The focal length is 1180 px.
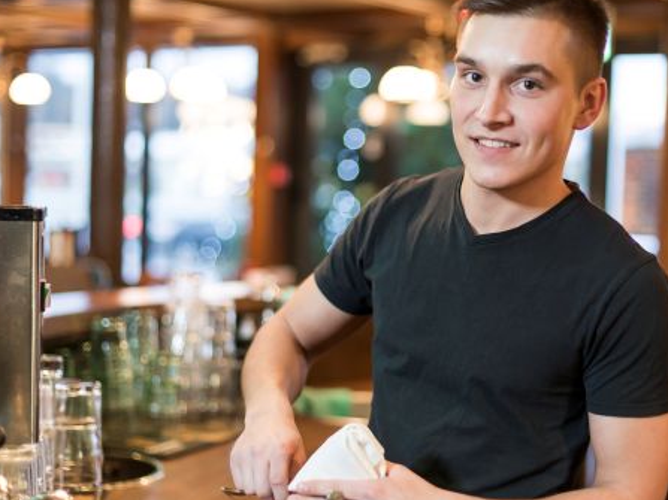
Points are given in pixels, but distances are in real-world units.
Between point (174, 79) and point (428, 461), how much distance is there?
31.6ft

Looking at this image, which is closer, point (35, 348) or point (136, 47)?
point (35, 348)

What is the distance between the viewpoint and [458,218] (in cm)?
166

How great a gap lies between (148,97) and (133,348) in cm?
772

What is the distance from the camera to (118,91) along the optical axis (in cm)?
753

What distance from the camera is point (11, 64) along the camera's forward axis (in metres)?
12.5

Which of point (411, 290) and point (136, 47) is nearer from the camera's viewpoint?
point (411, 290)

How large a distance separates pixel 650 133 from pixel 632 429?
8841 millimetres

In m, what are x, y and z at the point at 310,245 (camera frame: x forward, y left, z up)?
(11.57, 0.23, 0.04)

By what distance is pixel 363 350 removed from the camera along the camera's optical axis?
17.6ft

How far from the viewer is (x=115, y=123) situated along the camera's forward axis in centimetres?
756

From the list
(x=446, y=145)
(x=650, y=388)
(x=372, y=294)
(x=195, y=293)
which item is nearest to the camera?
(x=650, y=388)

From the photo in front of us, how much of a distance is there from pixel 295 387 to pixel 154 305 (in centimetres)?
199

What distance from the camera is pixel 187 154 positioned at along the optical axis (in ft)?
39.4

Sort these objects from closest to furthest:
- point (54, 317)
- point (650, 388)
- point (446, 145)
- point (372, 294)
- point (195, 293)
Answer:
point (650, 388)
point (372, 294)
point (54, 317)
point (195, 293)
point (446, 145)

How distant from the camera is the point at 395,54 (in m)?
11.2

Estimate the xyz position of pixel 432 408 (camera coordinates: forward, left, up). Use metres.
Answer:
(1.63, -0.14, -0.22)

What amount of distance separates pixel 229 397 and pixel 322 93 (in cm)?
856

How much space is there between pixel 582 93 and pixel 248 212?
33.2ft

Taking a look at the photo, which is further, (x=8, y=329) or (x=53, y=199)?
(x=53, y=199)

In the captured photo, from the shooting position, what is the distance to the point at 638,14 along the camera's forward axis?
9.48 metres

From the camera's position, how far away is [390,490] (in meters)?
1.41

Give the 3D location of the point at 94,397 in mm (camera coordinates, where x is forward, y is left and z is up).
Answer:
(2195, 440, -273)
